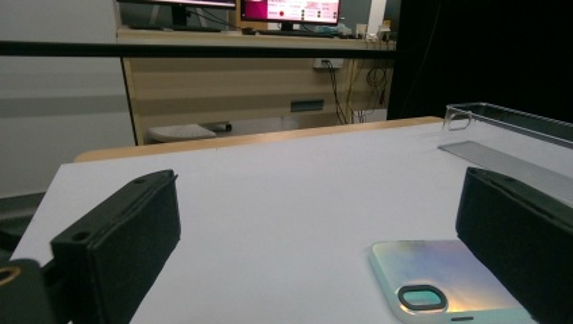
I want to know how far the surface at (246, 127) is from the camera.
I'd say 2357 mm.
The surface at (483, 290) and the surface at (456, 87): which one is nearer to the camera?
The surface at (483, 290) is closer to the camera.
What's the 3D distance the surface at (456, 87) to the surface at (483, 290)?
About 1420 mm apart.
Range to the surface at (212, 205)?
314 mm.
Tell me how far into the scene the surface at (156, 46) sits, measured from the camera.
1001 mm.
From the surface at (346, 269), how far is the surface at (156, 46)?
That's roughly 1031 mm.
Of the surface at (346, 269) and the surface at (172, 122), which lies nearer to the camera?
The surface at (346, 269) is in front.
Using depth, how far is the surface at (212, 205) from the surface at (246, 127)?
~2083 mm
